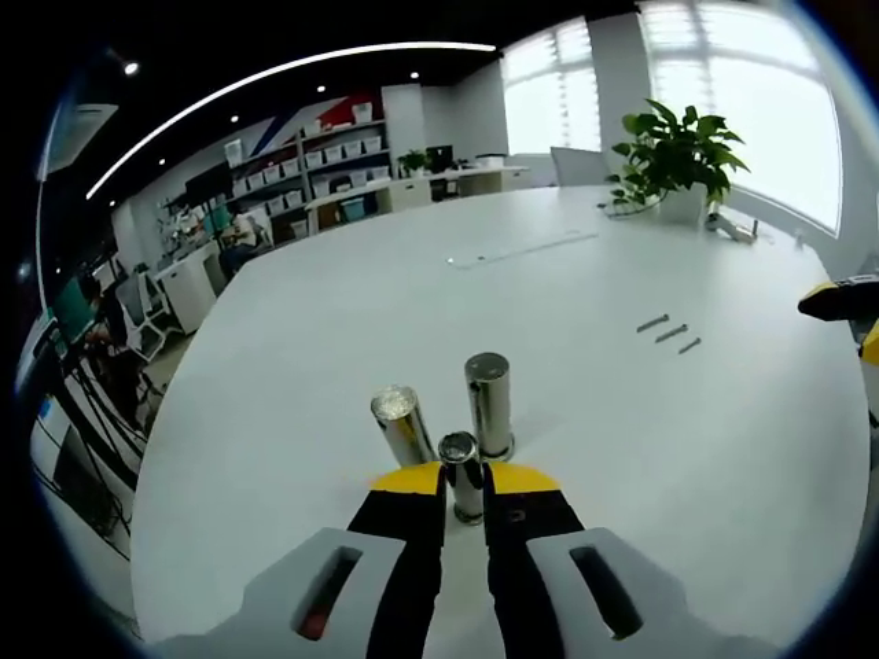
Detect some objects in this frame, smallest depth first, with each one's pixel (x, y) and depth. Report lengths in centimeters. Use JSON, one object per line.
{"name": "green potted plant", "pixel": [414, 162], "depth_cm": 279.4}
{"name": "white storage bin", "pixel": [290, 166], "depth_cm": 359.1}
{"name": "white storage bin", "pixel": [361, 111], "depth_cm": 365.7}
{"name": "white storage bin", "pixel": [313, 159], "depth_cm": 370.3}
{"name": "white storage bin", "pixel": [357, 179], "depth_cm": 413.7}

